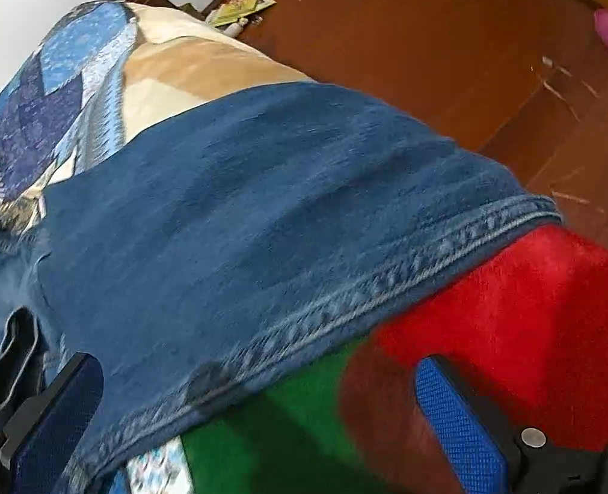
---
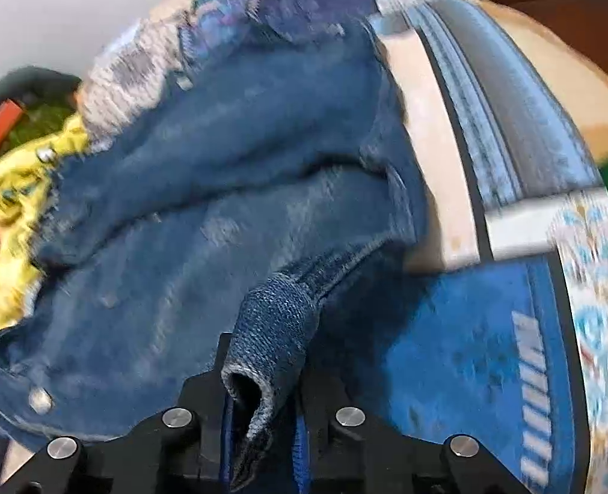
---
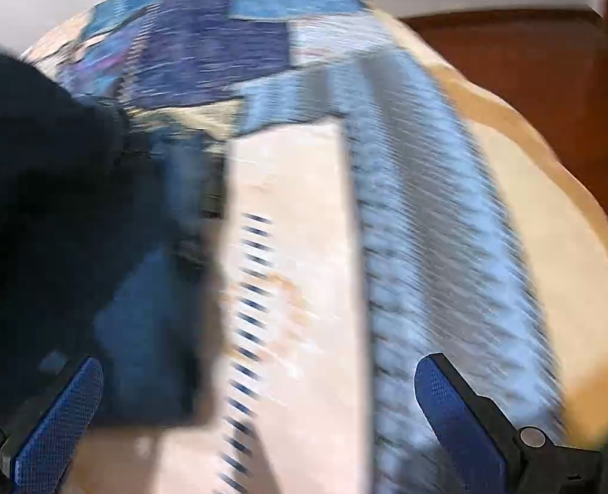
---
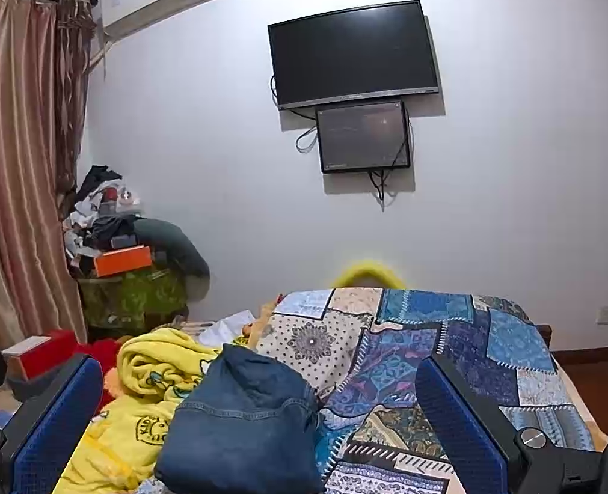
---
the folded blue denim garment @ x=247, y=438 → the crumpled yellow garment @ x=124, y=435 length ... 26cm
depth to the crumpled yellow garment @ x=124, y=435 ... 56cm
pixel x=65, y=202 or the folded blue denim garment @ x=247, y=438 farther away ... Pixel x=65, y=202
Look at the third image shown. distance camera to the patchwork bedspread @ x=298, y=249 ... 21cm
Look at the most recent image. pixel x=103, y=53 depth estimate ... 191cm
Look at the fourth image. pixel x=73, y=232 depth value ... 177cm
